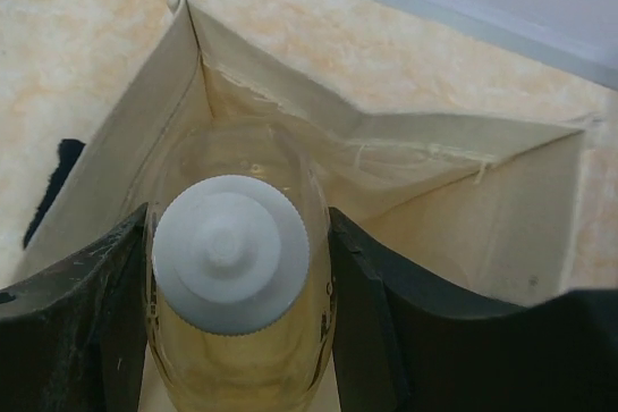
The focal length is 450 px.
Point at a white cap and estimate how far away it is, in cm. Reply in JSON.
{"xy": [230, 252], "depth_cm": 8.7}
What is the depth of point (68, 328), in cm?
6.9
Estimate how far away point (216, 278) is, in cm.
8.7
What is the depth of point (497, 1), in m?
0.443
